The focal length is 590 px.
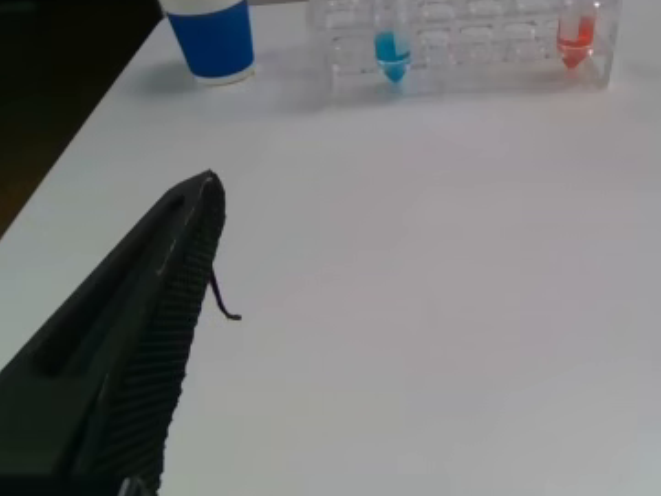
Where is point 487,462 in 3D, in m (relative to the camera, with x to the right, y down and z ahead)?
(0.068, 0.091, 0.252)

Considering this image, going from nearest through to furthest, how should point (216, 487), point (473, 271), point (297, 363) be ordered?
point (216, 487)
point (297, 363)
point (473, 271)

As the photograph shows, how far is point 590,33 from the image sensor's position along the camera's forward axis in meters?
0.43

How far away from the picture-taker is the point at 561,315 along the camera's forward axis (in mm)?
299

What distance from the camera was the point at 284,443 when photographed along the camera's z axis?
27.4 centimetres

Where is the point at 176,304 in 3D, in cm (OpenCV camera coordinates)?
(-2.4, 0.9, 9.6)

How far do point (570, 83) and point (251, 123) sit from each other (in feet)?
0.85

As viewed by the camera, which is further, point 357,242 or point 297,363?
point 357,242

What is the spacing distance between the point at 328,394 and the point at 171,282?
0.21m

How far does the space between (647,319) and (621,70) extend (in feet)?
0.89

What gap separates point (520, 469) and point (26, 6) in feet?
11.67

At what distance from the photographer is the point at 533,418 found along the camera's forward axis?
0.26 m

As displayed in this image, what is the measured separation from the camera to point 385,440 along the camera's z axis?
26.7 centimetres

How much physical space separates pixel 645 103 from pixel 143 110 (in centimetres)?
41.1

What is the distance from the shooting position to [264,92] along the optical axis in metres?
0.51

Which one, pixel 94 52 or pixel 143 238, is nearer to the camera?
pixel 143 238

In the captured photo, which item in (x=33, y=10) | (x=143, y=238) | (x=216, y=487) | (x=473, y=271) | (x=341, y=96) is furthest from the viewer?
(x=33, y=10)

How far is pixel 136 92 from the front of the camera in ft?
1.78

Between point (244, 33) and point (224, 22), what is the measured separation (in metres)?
0.03

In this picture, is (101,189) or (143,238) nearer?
(143,238)

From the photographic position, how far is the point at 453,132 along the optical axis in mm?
431

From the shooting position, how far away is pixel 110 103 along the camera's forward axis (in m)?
0.53

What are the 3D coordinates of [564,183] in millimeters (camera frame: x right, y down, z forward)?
(154, -42, 373)
